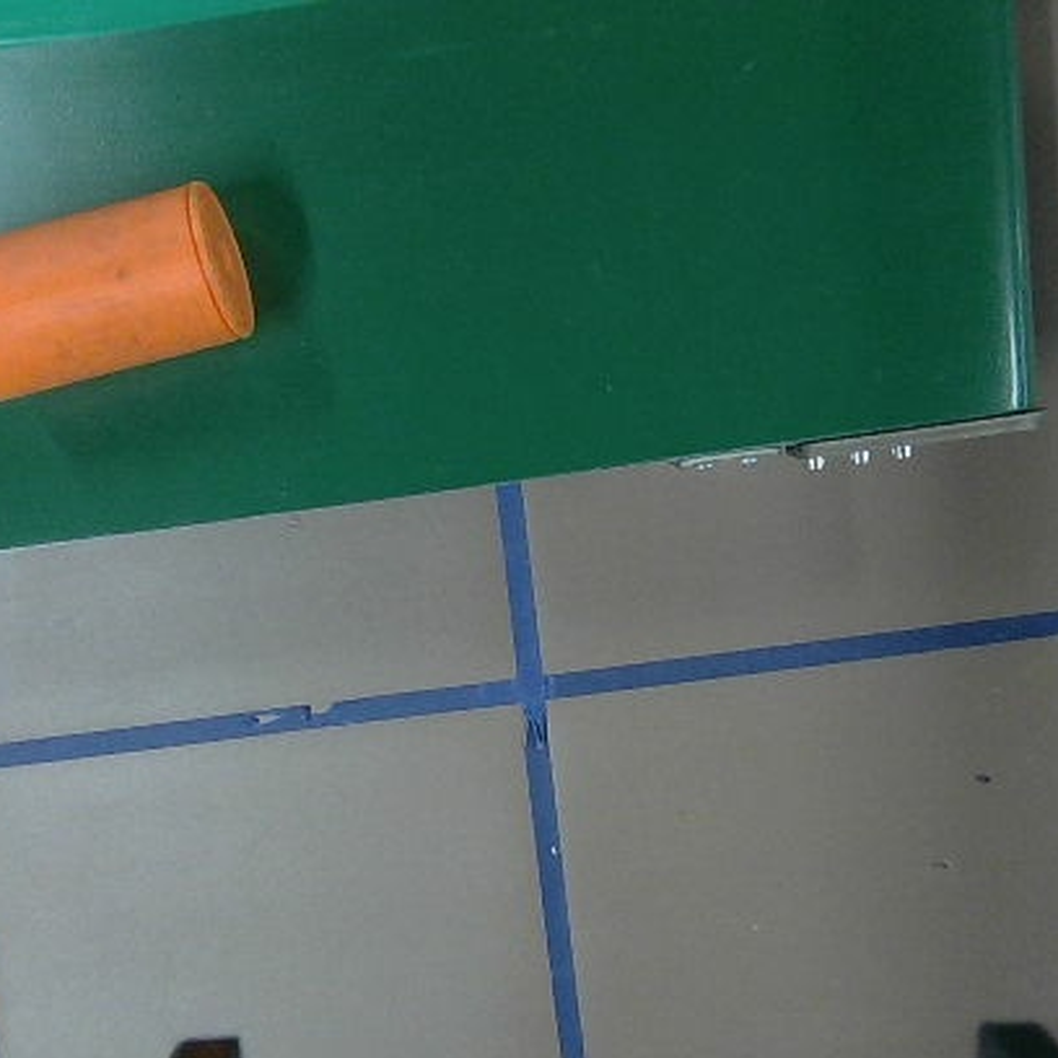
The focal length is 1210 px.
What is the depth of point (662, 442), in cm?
38.2
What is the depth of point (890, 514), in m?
0.46
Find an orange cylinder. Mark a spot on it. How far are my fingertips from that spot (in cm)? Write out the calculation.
Where the fingertips would meet: pixel (602, 1056), depth ≈ 16.0 cm
Orange cylinder: pixel (84, 296), depth ≈ 35.1 cm
Forward = object depth - fingertip depth = 35.1 - 16.0 = 19.1 cm
Right of the fingertips ≈ -13.7 cm
Down from the fingertips ≈ -15.2 cm
Distance = sqrt(forward^2 + right^2 + down^2) = sqrt(19.1^2 + (-13.7)^2 + (-15.2)^2) = 28.0 cm
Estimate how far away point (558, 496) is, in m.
0.46
